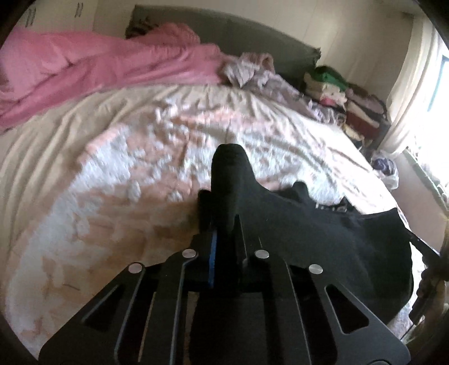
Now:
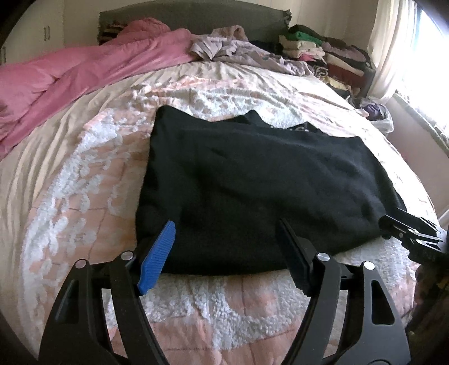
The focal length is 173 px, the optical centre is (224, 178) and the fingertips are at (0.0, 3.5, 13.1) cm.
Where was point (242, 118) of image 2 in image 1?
[293, 193]
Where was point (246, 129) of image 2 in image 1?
[298, 210]
